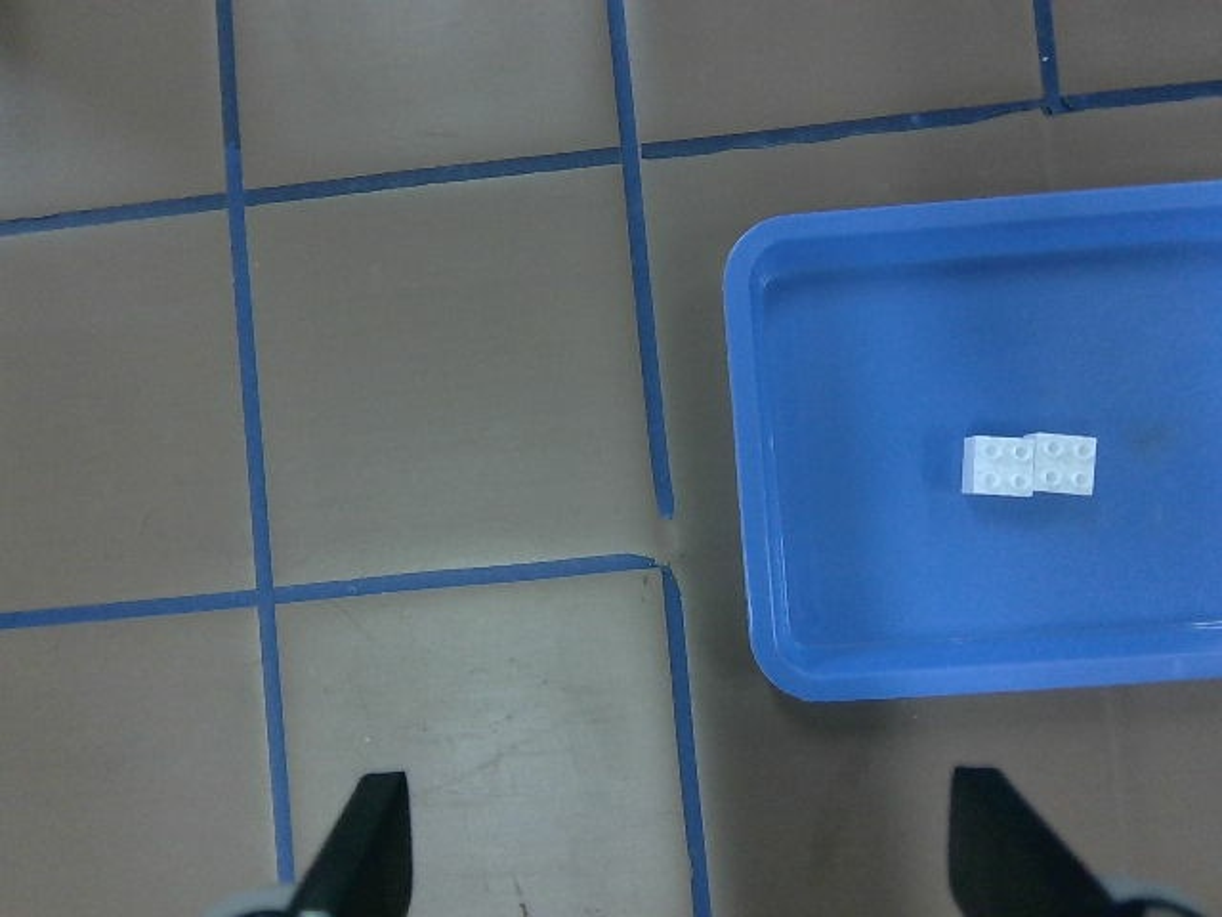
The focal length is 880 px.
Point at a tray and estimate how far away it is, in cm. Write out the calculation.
Position in the image: (860, 612)
Endpoints: (969, 202), (1003, 690)
Size in the image = √((1003 - 969)² + (690 - 202)²) = 489 px
Real size ≈ 26.4 cm
Depth = focal length × real size / size in the image = 880 × 26.4 / 489 = 47.5 cm
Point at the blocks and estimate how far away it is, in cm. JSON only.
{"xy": [1032, 465], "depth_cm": 48.5}
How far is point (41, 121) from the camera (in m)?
0.54
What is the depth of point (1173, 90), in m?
0.51
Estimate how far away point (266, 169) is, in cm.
53.5
